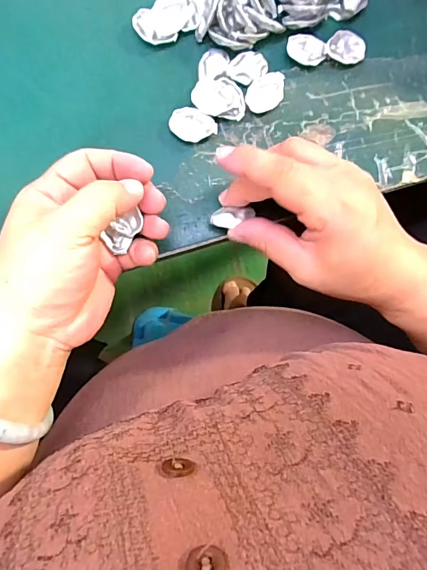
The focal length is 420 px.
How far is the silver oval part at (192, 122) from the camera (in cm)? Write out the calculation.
Edges: (168, 124), (217, 125)
Real size ≈ 3.3 cm
Size in pixels = √((217 - 168)² + (125 - 124)²) = 49 px
Depth = focal length · real size / size in pixels = 420 · 3.3 / 49 = 28.3 cm
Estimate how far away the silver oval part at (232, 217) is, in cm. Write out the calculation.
Edges: (210, 217), (255, 216)
Real size ≈ 2.8 cm
Size in pixels = √((255 - 210)² + (217 - 216)²) = 45 px
Depth = focal length · real size / size in pixels = 420 · 2.8 / 45 = 26.1 cm
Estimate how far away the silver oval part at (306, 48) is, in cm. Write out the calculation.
Edges: (286, 50), (325, 50)
Real size ≈ 2.6 cm
Size in pixels = 325 - 286 = 39 px
Depth = focal length · real size / size in pixels = 420 · 2.6 / 39 = 28.0 cm
